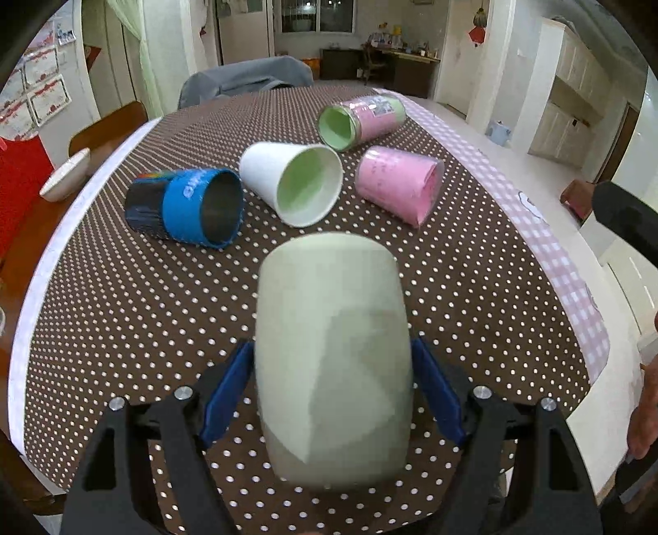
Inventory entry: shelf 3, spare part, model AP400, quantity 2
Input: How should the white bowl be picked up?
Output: Grip it gently by the rim and keep it level while lifting.
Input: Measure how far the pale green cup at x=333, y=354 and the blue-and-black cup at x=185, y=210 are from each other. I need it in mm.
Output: 150
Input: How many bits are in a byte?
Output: Eight bits
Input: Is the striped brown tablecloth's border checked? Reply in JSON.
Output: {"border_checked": true, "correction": "The brown tablecloth has white polka dots, not stripes."}
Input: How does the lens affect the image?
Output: Wide-angle, fisheye-like distortion
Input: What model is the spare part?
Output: The spare part is model AP400.
